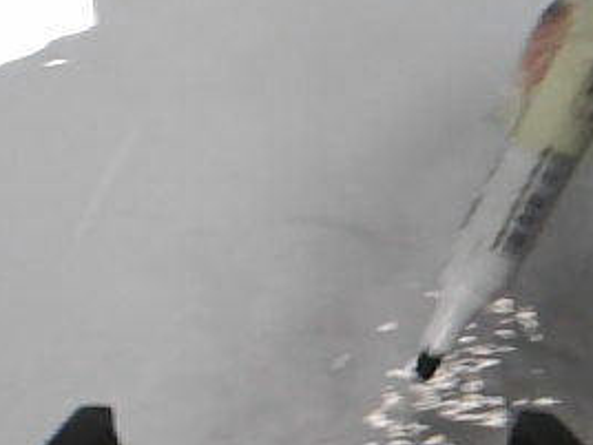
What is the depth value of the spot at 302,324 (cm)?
25.3 cm
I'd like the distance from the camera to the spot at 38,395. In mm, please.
217 mm
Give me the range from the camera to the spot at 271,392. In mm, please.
242 mm
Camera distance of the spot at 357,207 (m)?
0.274 m
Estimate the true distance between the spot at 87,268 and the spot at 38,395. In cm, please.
2.9 cm
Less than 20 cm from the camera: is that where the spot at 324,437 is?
Nope
